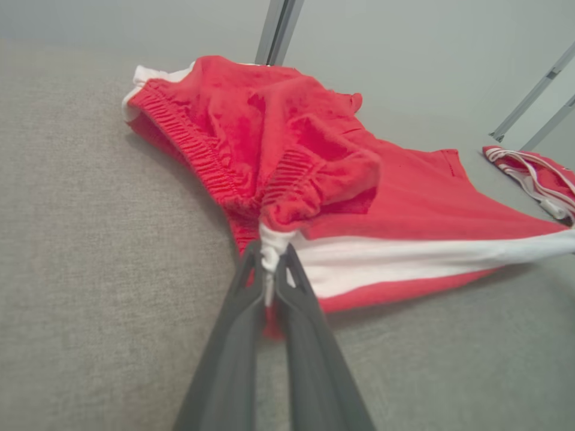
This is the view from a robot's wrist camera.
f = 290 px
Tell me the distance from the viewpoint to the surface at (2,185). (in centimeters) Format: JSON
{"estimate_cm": 13.2}
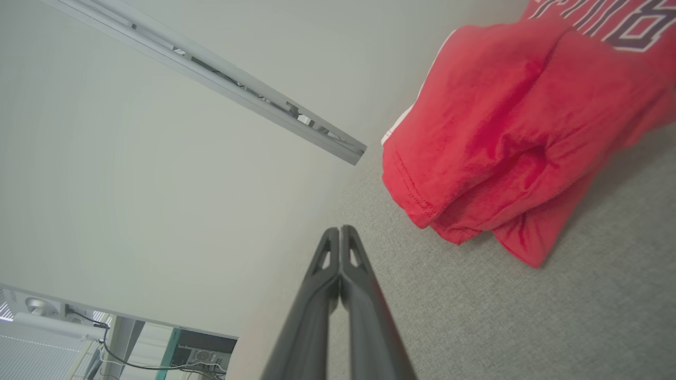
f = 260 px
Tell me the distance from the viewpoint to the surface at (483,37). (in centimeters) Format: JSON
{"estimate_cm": 17.7}
